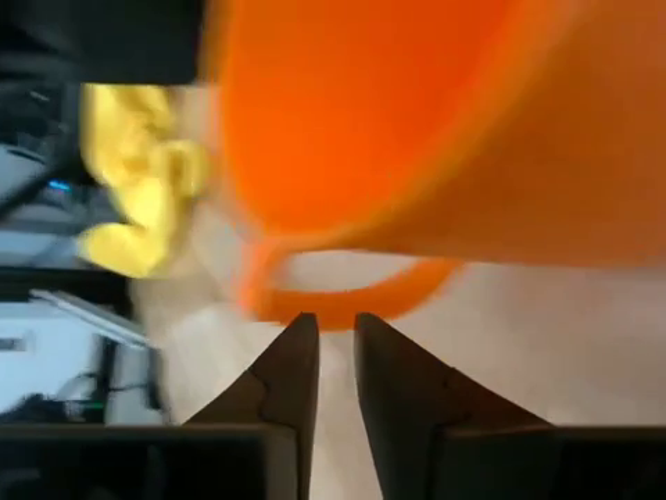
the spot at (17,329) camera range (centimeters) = 444.4
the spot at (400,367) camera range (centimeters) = 7.8
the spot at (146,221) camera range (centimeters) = 42.5
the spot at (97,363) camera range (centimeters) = 62.7
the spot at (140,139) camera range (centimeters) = 43.3
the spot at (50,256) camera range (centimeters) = 53.8
